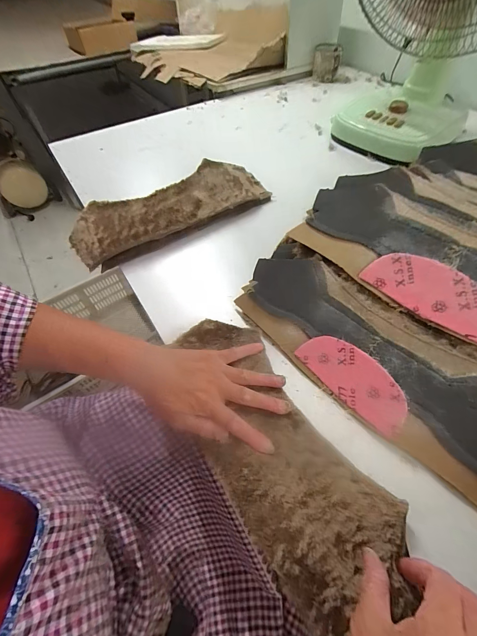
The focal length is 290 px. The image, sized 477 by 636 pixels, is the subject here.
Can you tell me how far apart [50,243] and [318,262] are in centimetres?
167.4

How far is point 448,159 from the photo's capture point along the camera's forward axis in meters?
0.41

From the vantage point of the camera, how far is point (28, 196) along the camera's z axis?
1.61 m

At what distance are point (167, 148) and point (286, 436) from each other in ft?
2.55

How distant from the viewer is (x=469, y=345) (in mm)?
289

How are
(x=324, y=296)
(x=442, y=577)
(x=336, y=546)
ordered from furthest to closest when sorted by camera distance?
(x=324, y=296), (x=336, y=546), (x=442, y=577)

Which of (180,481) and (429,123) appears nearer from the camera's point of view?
(180,481)

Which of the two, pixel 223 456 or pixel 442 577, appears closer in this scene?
pixel 442 577

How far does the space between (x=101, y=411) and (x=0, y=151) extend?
1.77m

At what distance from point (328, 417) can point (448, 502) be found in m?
0.13

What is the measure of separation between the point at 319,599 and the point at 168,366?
0.805ft

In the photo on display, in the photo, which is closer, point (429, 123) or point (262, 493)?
point (262, 493)

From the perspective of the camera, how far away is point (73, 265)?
4.943 feet

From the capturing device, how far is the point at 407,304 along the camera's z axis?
32.1 cm

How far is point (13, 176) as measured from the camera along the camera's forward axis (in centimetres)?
155.7

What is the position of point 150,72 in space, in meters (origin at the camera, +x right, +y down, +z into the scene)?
(-0.324, -0.905, 1.055)

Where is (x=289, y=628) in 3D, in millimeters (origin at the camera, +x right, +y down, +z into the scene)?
(67, 405, 374)

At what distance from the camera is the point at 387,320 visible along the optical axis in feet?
1.06

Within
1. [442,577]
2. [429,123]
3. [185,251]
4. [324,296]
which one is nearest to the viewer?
[442,577]

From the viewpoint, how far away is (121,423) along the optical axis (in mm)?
400

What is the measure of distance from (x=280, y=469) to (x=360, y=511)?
0.08 m

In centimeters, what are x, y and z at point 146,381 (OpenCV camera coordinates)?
(-10.2, 7.0, 31.6)

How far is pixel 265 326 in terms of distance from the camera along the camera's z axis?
0.39 metres
